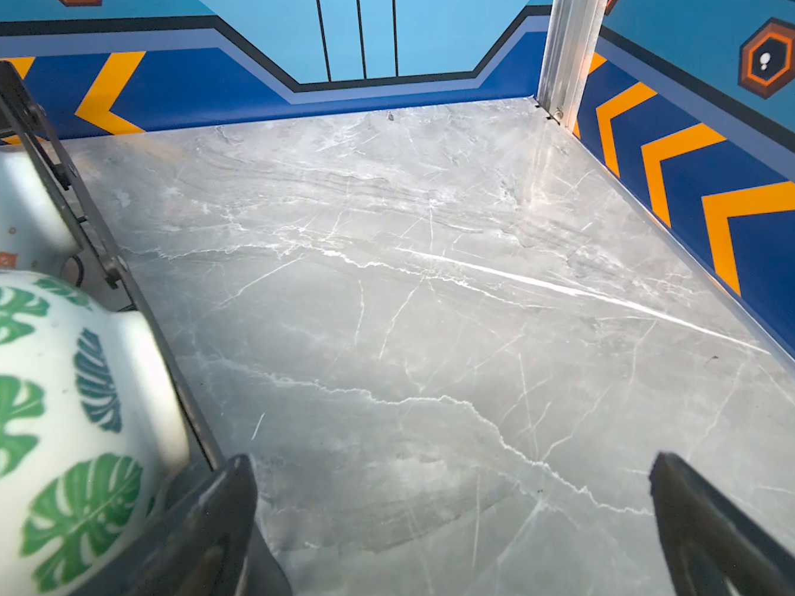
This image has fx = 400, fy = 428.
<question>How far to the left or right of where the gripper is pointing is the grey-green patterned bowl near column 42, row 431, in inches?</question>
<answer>left by 3.6 inches</answer>
